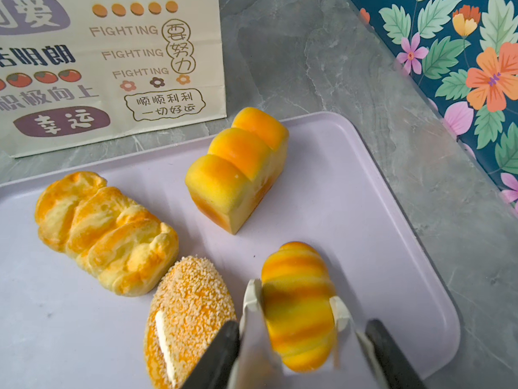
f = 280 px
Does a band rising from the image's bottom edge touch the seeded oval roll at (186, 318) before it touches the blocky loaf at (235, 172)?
yes
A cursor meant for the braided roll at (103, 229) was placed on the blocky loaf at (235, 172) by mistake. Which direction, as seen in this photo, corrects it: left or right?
left
